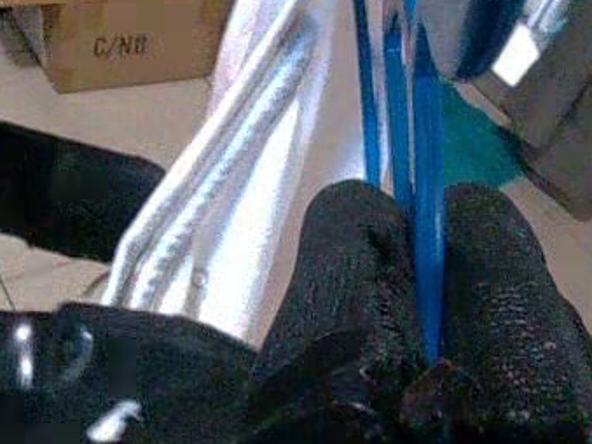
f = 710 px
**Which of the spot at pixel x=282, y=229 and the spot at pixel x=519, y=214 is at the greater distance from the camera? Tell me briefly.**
Farther: the spot at pixel x=282, y=229

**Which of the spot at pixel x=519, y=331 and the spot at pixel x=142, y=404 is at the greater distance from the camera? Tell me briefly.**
Farther: the spot at pixel x=142, y=404

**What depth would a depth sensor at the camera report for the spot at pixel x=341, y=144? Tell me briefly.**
Estimated at 143mm.

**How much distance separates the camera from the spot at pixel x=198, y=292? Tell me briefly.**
About 152mm.

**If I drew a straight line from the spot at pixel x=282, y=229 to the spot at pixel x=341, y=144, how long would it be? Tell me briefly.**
They're about 21mm apart.

